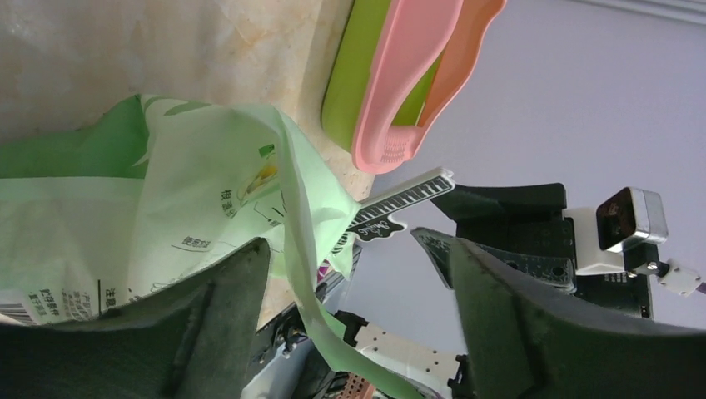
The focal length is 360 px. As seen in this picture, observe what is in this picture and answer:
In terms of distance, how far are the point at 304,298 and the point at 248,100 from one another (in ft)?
0.94

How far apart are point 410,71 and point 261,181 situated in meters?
0.34

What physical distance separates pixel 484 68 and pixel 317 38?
0.51 metres

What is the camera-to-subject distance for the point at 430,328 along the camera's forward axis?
3.341ft

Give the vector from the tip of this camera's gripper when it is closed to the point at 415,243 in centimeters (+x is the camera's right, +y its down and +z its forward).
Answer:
(15.2, 9.9, 83.0)

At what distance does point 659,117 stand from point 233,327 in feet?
2.96

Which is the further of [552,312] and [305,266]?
[305,266]

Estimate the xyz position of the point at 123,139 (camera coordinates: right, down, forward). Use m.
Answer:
(-0.123, -0.032, 0.186)

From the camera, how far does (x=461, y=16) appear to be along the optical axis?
62.3 centimetres

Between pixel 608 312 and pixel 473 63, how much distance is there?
0.62m

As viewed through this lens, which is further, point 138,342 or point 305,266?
point 305,266

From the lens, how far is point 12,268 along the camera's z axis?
0.527 feet

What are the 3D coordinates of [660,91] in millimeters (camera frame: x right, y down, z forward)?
(593, -214, 699)

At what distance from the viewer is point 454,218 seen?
34.8cm

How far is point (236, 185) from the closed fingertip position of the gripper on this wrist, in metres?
0.06

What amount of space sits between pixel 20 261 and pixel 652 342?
223mm

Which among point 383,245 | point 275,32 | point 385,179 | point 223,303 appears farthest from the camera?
point 383,245

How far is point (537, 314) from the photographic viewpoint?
0.07 meters

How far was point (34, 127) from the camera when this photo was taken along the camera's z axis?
212 mm

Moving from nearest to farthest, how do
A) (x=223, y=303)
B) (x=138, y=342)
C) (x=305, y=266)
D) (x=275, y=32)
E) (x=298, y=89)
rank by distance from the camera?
(x=138, y=342) → (x=223, y=303) → (x=305, y=266) → (x=275, y=32) → (x=298, y=89)

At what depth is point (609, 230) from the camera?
0.28m

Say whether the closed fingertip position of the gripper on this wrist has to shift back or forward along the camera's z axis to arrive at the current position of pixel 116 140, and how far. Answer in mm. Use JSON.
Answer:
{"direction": "forward", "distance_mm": 36}

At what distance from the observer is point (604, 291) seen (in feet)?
1.02

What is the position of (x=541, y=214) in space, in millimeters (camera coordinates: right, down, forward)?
(160, 13, 313)

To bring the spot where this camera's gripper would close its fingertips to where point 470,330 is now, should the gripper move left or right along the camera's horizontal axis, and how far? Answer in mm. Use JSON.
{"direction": "right", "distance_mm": 35}

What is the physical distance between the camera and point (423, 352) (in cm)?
63.6

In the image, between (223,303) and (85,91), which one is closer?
(223,303)
